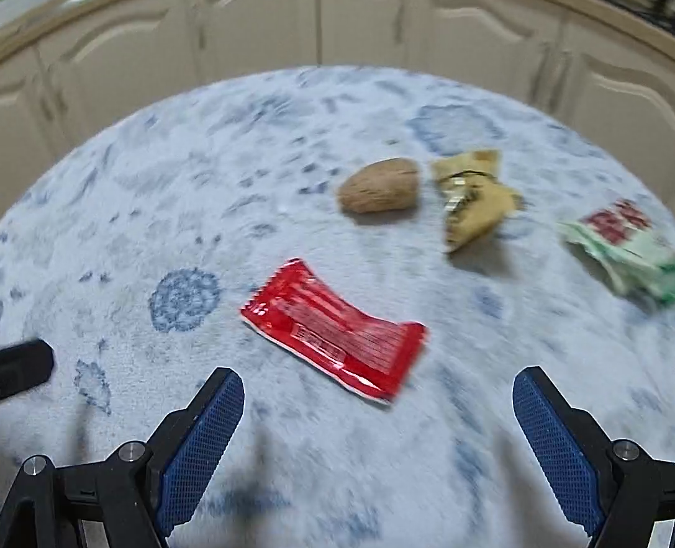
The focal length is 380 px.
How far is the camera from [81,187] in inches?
9.62

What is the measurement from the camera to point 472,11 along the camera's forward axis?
64.4 centimetres

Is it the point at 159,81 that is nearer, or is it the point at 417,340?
the point at 417,340

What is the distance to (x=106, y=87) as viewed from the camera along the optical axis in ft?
2.770

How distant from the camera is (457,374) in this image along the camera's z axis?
150 mm

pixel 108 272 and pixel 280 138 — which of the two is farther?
pixel 280 138

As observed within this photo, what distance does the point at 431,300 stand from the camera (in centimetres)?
17.3

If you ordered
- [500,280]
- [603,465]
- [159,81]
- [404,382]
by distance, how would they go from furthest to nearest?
[159,81] > [500,280] > [404,382] > [603,465]

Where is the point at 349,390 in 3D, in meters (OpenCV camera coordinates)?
(0.004, 0.046, 0.147)

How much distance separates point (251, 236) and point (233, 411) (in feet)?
0.367

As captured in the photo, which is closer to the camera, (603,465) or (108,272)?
(603,465)

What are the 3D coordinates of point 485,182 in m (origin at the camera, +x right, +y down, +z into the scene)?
(0.071, -0.045, 0.173)

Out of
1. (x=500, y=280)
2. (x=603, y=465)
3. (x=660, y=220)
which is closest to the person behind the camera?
(x=603, y=465)

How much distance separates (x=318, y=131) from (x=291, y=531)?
9.62 inches

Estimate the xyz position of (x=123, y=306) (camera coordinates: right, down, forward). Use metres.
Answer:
(-0.112, 0.017, 0.177)

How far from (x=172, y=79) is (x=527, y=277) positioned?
3.717 feet

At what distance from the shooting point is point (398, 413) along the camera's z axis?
0.466 feet

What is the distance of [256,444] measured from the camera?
137 mm

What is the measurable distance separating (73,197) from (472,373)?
289 mm

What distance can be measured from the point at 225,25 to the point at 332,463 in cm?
117.9

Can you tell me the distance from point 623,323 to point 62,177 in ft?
1.333

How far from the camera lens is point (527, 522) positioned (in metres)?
0.109

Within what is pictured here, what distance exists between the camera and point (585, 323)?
15.8 centimetres
